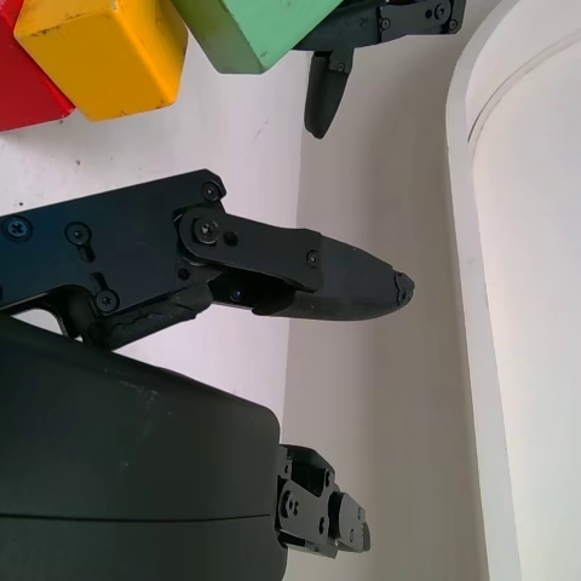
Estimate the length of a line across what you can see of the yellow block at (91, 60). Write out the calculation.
Actual span ≈ 5.8 cm
Endpoints: (36, 60), (183, 60)
Apparent span = 183 − 36 = 147 px
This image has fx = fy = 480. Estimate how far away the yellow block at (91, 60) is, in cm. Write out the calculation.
Depth = focal length × actual span / apparent span = 480 × 5.8 / 147 = 18.9 cm
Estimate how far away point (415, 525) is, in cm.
51.6
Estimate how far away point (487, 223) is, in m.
0.652
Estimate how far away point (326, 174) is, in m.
0.770
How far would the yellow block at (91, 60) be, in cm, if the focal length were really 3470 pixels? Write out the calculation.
Depth = focal length × actual span / apparent span = 3470 × 5.8 / 147 = 136.9 cm
